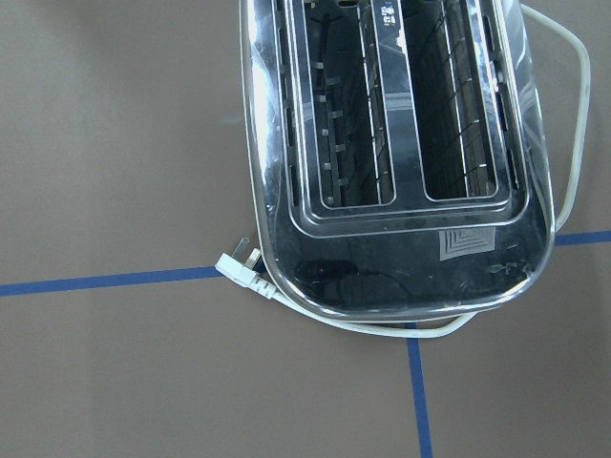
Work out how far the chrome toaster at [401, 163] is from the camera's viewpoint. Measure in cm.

22.3

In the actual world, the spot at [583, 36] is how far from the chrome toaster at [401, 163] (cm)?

36.0

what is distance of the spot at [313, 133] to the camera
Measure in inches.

8.9

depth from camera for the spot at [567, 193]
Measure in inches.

15.3

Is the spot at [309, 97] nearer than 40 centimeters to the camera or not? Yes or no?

yes

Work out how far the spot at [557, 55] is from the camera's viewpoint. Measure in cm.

43.9

